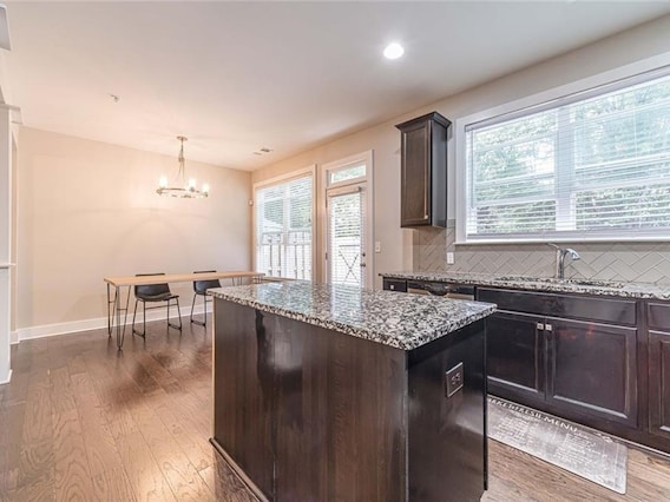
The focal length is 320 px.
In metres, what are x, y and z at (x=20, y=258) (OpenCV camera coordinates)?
(-3.96, 0.10, 4.25)

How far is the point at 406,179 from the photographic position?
10.8 feet

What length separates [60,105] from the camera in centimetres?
365

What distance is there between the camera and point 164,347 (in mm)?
3916

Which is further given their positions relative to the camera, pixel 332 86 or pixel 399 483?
pixel 332 86

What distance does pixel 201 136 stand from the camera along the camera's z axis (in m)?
4.55

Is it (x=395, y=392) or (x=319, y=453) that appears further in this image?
(x=319, y=453)

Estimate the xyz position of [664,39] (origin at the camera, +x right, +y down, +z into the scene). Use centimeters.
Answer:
(226, -145, 210)

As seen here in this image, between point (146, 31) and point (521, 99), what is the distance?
3050 mm

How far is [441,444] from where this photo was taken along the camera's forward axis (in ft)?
3.55

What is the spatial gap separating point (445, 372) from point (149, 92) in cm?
373

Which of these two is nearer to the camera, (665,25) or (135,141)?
(665,25)

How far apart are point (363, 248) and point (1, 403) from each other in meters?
3.52

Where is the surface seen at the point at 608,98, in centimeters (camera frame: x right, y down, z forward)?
(208, -116, 235)

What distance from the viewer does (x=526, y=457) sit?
1.76 metres

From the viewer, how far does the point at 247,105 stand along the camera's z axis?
3583 millimetres

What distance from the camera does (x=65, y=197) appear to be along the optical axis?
4.58 meters

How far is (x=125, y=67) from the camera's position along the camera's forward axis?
9.46 feet

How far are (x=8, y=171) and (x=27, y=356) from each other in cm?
196

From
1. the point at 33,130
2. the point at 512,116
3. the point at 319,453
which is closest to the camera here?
the point at 319,453

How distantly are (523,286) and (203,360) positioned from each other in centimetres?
310

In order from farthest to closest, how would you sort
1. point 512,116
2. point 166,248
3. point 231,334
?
point 166,248 > point 512,116 > point 231,334

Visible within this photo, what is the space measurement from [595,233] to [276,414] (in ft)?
8.56
